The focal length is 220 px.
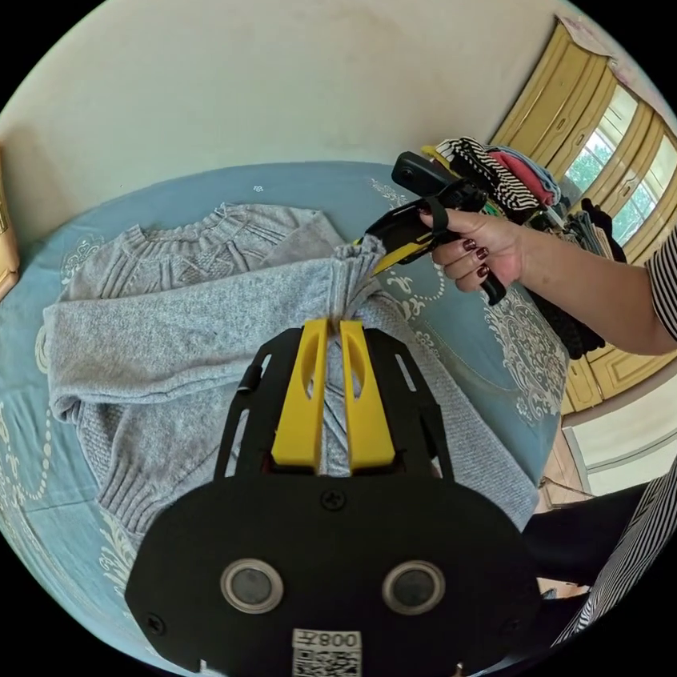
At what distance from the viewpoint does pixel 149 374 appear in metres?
0.18

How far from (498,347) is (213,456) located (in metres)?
0.49

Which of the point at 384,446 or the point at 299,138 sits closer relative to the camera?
the point at 384,446

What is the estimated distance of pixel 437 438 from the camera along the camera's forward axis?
68 millimetres

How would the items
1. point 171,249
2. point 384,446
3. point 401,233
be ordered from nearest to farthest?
point 384,446
point 401,233
point 171,249

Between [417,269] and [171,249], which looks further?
[417,269]

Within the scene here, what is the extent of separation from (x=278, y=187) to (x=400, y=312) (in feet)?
1.19

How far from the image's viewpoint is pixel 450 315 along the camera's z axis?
0.38 m

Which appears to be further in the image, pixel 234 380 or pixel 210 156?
pixel 210 156

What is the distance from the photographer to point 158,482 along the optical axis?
0.14 m

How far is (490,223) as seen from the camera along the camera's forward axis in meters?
0.17

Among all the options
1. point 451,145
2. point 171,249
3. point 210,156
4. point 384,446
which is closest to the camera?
point 384,446

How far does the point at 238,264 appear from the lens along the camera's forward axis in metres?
0.28

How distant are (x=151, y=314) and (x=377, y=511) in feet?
0.95

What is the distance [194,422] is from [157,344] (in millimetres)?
98

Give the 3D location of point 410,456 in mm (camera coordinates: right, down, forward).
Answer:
(22, 36, 62)

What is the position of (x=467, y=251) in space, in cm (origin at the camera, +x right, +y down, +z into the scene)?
(12.6, -8.3, 18.8)

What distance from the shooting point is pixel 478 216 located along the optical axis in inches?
6.71

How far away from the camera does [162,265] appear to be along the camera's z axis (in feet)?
0.80

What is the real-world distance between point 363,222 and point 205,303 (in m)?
0.35

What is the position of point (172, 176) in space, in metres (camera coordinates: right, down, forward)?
(-0.369, -0.354, 0.331)

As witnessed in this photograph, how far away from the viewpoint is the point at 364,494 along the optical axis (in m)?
0.05

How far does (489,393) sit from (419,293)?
0.702ft
